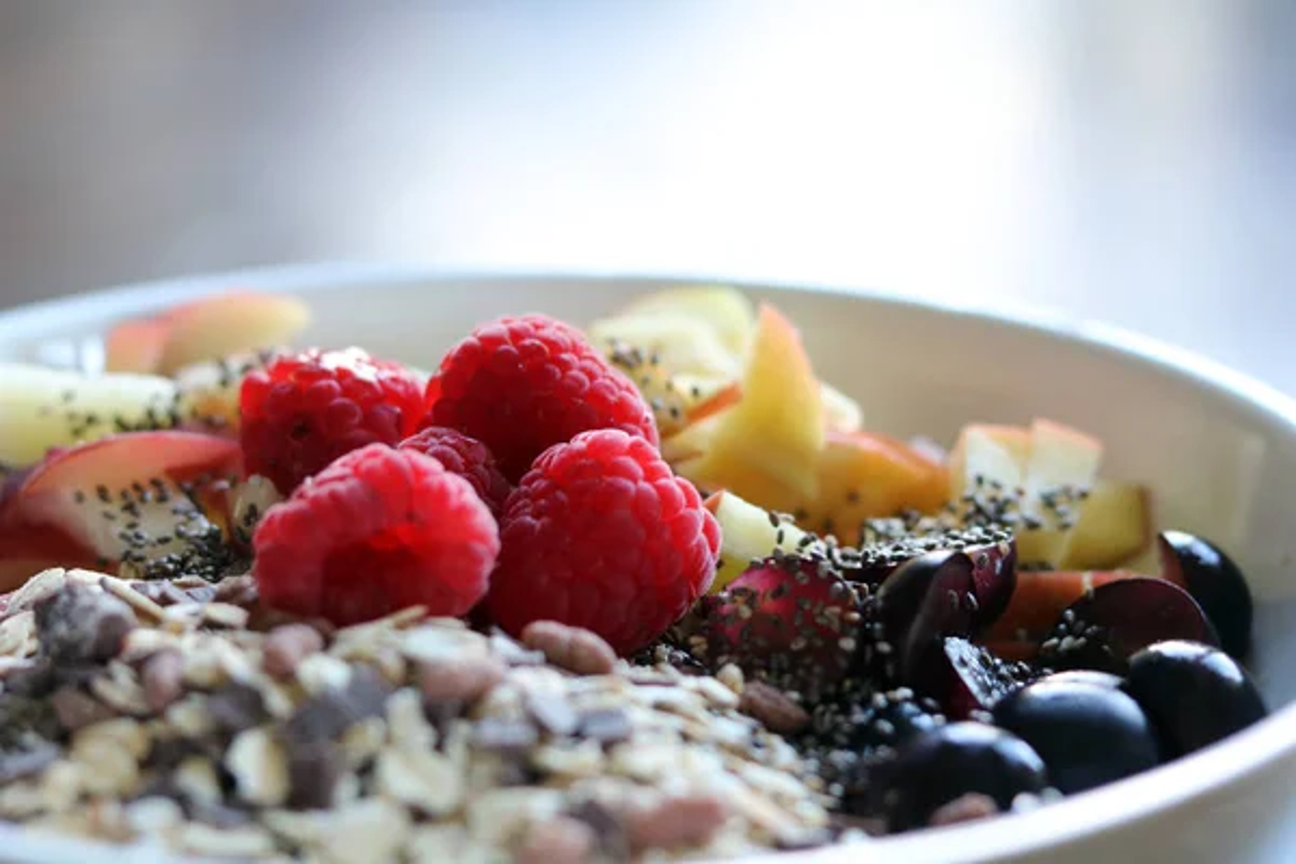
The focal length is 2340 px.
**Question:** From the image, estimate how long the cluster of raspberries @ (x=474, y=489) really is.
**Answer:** 4.3 cm.

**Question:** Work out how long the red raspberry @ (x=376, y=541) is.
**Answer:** I'd guess 2.0 cm.

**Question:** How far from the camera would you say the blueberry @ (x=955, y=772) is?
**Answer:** The depth is 18.8 cm.

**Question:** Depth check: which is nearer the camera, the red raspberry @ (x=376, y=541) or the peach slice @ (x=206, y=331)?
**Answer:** Going with the red raspberry.

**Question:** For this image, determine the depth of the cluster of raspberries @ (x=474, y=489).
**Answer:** It's 21.9 cm away.

